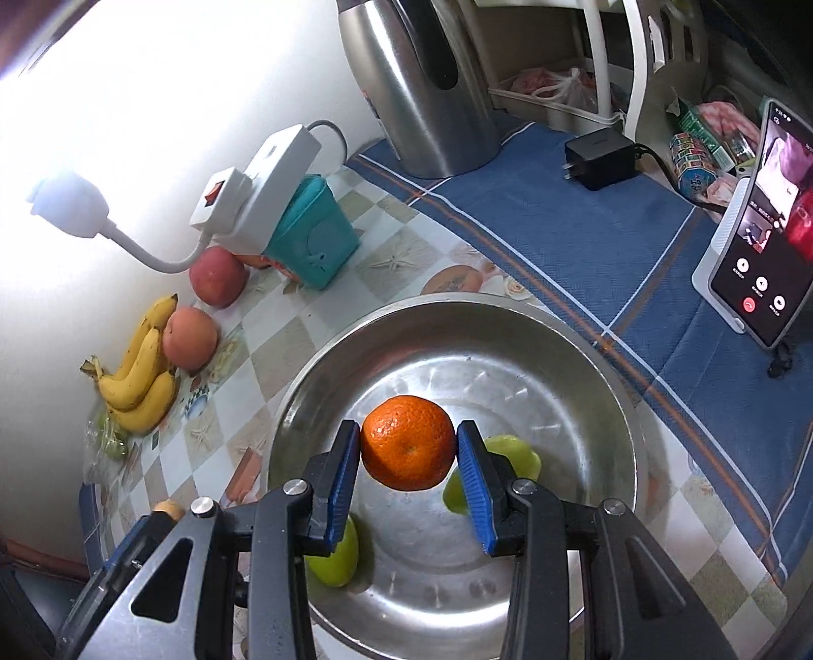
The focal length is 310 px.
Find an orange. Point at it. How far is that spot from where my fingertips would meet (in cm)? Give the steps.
Where the fingertips would meet: at (407, 435), depth: about 12.9 cm
Orange: at (407, 436), depth: about 10.7 cm
Ahead = object depth - fingertip depth = 10.7 - 12.9 = -2.2 cm
Right of the fingertips: about 0.0 cm
Down from the fingertips: about -0.6 cm
Total distance = sqrt(ahead^2 + right^2 + down^2) = sqrt((-2.2)^2 + 0.0^2 + (-0.6)^2) = 2.3 cm
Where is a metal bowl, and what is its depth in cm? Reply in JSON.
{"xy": [503, 365], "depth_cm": 19.3}
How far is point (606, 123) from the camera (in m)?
0.25
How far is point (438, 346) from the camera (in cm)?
21.1
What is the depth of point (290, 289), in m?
0.31
